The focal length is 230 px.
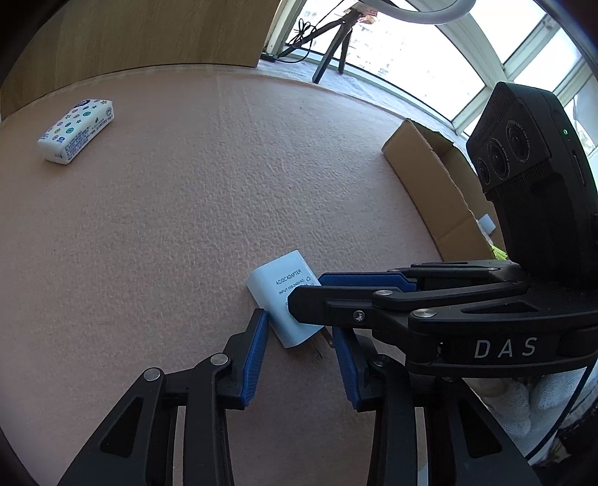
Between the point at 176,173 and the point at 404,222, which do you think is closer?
the point at 176,173

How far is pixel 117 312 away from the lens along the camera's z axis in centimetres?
9.9

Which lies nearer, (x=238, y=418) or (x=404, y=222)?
(x=238, y=418)

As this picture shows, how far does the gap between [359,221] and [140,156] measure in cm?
20.3

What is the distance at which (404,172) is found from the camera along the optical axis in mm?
261

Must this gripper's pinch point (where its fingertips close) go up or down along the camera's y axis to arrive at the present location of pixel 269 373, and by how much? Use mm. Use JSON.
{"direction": "down", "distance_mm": 34}

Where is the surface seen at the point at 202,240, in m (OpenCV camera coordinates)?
(-0.064, -0.009, 0.140)

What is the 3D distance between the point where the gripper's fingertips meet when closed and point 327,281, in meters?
0.026

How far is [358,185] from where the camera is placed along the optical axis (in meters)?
0.228

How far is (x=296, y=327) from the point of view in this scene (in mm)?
118

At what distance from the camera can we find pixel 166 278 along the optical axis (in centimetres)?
12.0

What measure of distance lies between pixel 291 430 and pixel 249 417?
1.06 inches

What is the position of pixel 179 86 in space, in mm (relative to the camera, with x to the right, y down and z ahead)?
(-155, -215, 205)

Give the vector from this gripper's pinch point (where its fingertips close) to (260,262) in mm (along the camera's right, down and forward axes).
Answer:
(-26, -30, 19)

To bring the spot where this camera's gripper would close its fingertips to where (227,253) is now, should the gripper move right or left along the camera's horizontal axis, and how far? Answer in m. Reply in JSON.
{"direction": "left", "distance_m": 0.046}

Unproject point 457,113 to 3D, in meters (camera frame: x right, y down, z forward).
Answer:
(0.720, -0.648, 0.722)

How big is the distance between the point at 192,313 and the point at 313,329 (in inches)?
2.73

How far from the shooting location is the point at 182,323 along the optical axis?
0.114 m

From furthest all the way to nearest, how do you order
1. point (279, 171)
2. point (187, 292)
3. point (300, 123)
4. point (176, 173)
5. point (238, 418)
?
point (300, 123) → point (279, 171) → point (176, 173) → point (187, 292) → point (238, 418)

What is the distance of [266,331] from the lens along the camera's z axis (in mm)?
111

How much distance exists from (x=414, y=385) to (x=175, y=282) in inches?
5.15

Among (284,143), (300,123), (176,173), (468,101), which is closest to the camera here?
(176,173)

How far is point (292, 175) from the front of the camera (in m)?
0.197

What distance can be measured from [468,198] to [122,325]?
1.545 feet

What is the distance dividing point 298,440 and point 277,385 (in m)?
0.039

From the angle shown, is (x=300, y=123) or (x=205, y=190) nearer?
(x=205, y=190)

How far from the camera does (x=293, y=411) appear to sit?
114 mm
